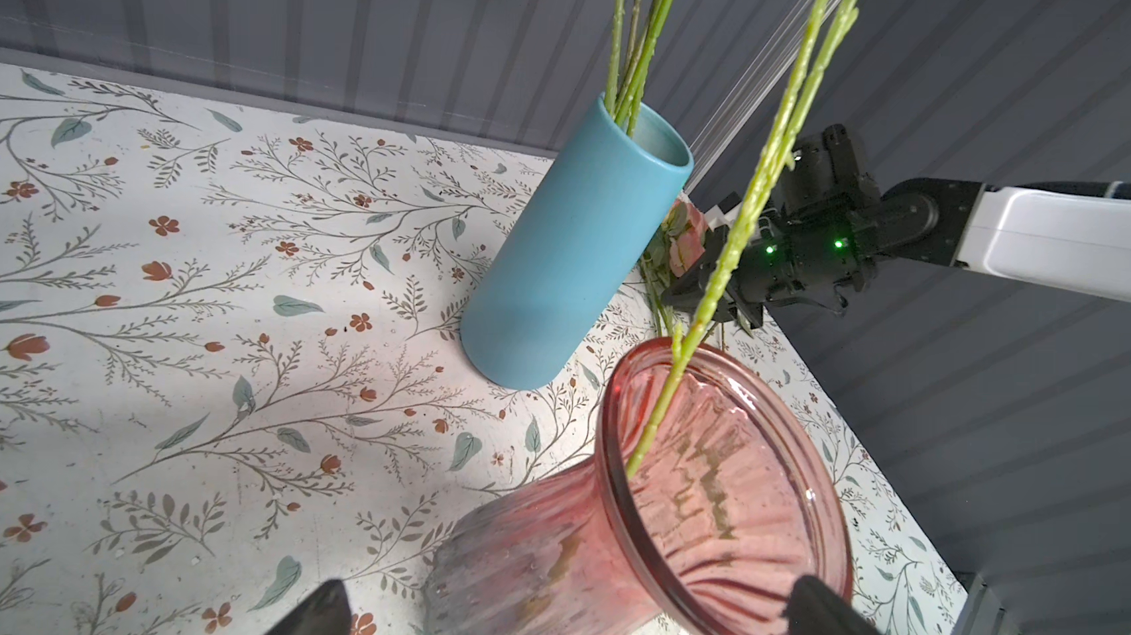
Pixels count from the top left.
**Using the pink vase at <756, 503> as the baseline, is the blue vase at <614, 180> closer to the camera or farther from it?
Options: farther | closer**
farther

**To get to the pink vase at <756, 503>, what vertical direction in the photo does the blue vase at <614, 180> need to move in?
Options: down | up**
down

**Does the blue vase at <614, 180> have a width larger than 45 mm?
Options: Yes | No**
Yes

